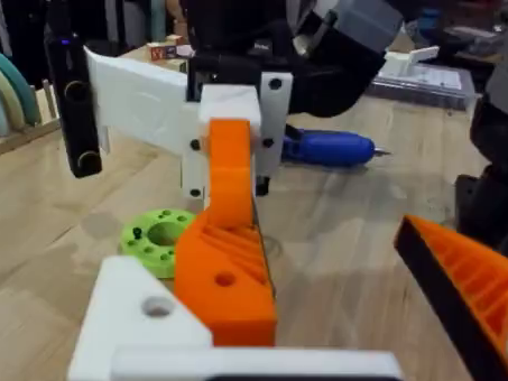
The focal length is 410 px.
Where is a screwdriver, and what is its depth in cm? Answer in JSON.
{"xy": [332, 149], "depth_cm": 54.8}
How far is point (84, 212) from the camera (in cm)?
46.5
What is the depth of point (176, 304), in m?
0.130
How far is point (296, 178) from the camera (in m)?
0.542
